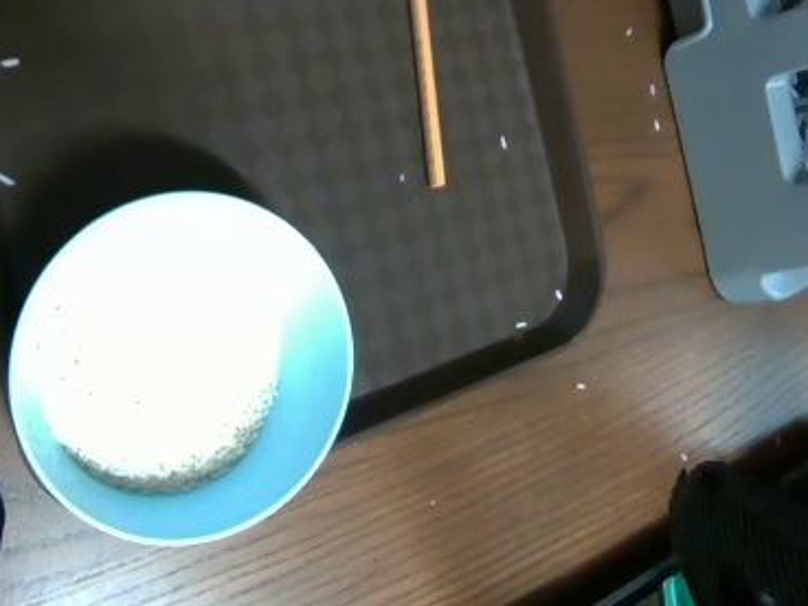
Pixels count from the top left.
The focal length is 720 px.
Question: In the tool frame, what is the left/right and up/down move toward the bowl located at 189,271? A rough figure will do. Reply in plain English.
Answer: The alignment correction needed for the bowl located at 189,271 in the gripper frame is 2 inches to the left and 2 inches down.

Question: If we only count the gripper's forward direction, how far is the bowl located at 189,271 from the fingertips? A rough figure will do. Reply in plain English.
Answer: The remaining forward travel before the fingers are even with the bowl located at 189,271 is 7 inches.

